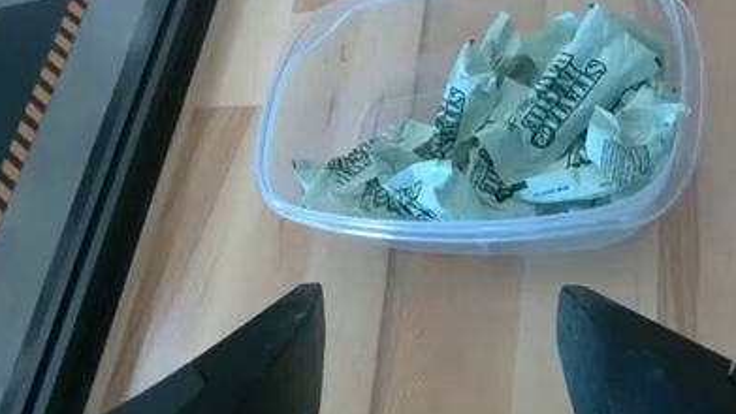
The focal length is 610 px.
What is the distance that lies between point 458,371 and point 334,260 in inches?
2.69

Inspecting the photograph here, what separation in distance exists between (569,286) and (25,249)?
183.2 cm

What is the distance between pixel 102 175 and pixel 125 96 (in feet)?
0.153

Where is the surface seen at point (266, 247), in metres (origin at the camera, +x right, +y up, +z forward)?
(-0.044, -0.017, 0.264)

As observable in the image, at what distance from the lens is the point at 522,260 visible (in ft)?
0.709

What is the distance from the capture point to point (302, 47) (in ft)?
0.992

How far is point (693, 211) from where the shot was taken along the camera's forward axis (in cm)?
19.9

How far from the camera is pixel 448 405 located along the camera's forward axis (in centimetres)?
20.7

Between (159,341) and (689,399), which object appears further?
(159,341)

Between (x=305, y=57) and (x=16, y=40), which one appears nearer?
(x=305, y=57)

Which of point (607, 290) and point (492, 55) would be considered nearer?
point (607, 290)

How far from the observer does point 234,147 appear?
295 millimetres

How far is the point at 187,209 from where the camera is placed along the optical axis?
292 mm

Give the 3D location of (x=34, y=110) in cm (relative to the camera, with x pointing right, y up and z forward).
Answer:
(-101.2, 29.5, 187.5)

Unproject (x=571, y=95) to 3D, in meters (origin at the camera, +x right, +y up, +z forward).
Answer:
(0.063, 0.035, 0.187)

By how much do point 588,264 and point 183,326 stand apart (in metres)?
0.169

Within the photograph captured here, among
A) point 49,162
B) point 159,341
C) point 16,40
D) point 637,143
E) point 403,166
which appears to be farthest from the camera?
point 16,40

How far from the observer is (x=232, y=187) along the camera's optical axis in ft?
0.936

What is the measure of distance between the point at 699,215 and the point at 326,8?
0.199 meters

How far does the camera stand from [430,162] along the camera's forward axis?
0.196 meters

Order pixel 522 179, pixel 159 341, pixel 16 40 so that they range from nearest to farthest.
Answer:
pixel 522 179
pixel 159 341
pixel 16 40

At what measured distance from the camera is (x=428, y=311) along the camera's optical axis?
0.732ft

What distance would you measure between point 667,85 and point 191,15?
0.248m
